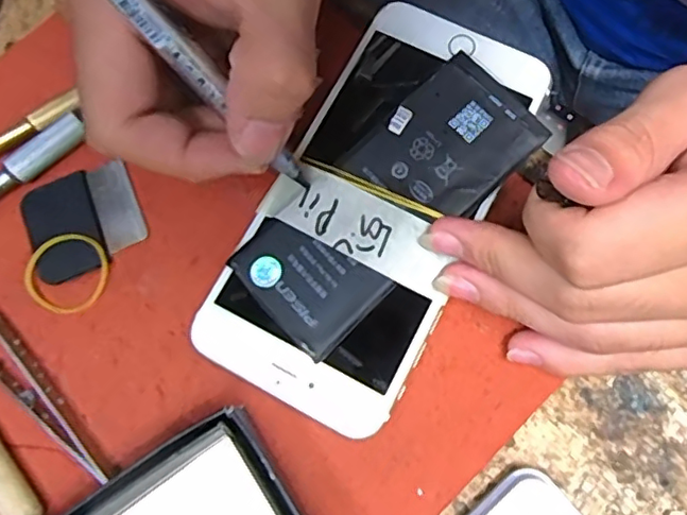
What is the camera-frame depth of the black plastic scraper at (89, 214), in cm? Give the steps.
Edge pixels: (28, 240), (138, 200)
Physical span across the line of sight ≈ 4.5 cm
Apparent span = √((138 - 28)² + (240 - 200)²) = 117 px
Focal length ≈ 610 px
Distance = focal length · physical span / apparent span = 610 · 4.5 / 117 = 23.5 cm
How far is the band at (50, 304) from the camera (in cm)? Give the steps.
Edge pixels: (23, 272), (110, 272)
Physical span across the line of sight ≈ 3.2 cm
Apparent span = 110 - 23 = 87 px
Distance = focal length · physical span / apparent span = 610 · 3.2 / 87 = 22.4 cm
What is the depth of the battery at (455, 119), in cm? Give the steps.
Edge pixels: (264, 309), (496, 81)
Physical span across the line of sight ≈ 11.9 cm
Apparent span = √((496 - 264)² + (309 - 81)²) = 325 px
Distance = focal length · physical span / apparent span = 610 · 11.9 / 325 = 22.3 cm
